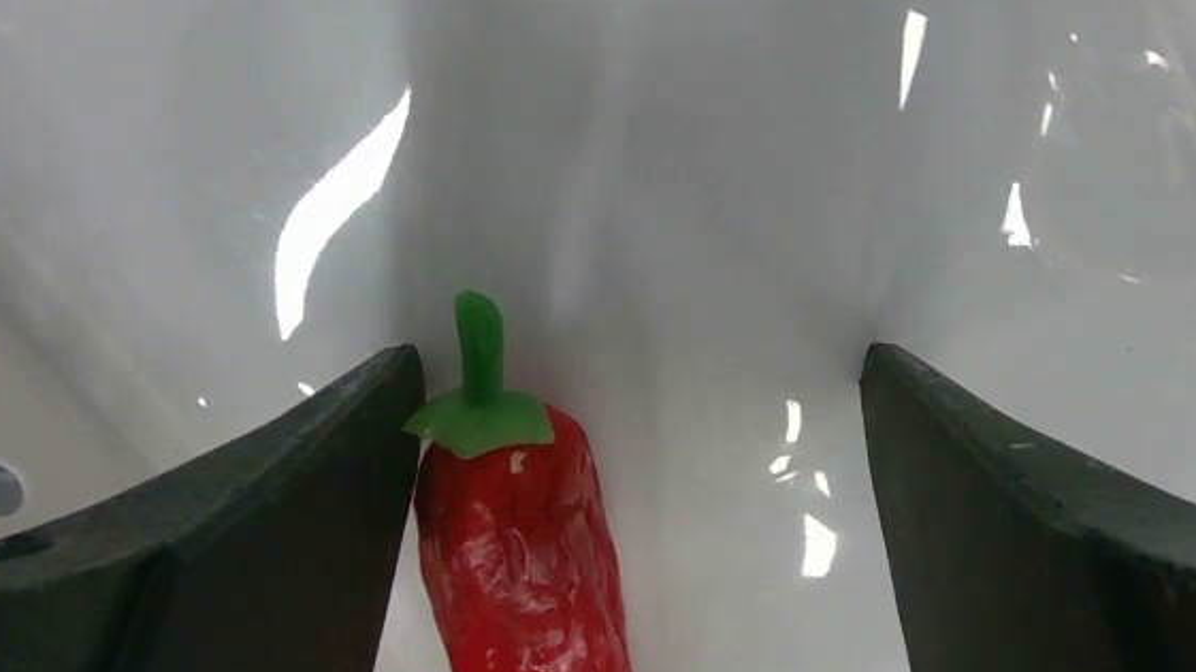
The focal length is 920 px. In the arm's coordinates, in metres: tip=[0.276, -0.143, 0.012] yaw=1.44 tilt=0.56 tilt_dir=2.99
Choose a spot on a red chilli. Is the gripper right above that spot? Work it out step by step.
Red chilli: at (525, 594)
Going straight down, the gripper lands at: (642, 365)
Error right in the picture ~ -0.016 m
Error up in the picture ~ -0.020 m
Picture right, in the arm's axes = (cos(yaw), sin(yaw)) = (cos(1.44), sin(1.44)) = (0.130, 0.991)
Picture up, in the arm's axes = (-sin(yaw), cos(yaw)) = (-0.991, 0.130)
Move = error right * picture right + error up * picture up = -0.016 * (0.130, 0.991) + (-0.020) * (-0.991, 0.130) = (0.018, -0.018) m
Goal = tip + move = (0.276, -0.143) + (0.018, -0.018) = (0.294, -0.161) m
Length of the move = sqrt(0.018**2 + (-0.018)**2) = 0.025 m
Lined up (within 0.02 m)? 0.025 >= 0.02, so no
